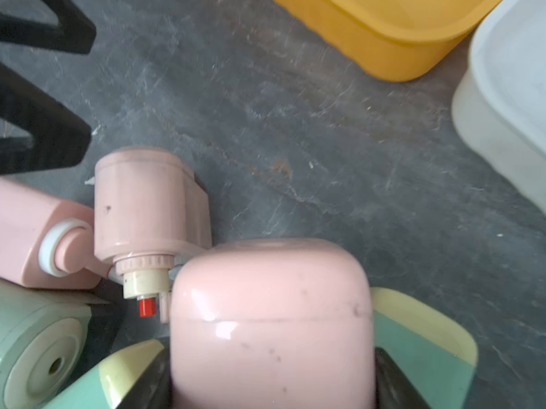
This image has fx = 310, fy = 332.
<question>Is it the case that the held pink sharpener @ (270, 320) lies farther from the camera than the green sharpener @ (428, 353)? Answer yes or no.</question>
<answer>no</answer>
<question>Which would the camera see as farther away: point (358, 12) or point (464, 357)? Reply in plain English.</question>
<answer>Point (358, 12) is farther.</answer>
<question>How much more depth does point (350, 72) have than point (470, 304)? Reply in plain English.</question>
<answer>My estimate is 5.7 cm.</answer>
<question>How far is point (129, 196) from where the picture was taken? Reply in plain English.</question>
<answer>About 17.4 cm.</answer>
<question>Which of point (503, 271) and point (393, 9) is the camera farther from? Reply in plain English.</question>
<answer>Point (393, 9) is more distant.</answer>
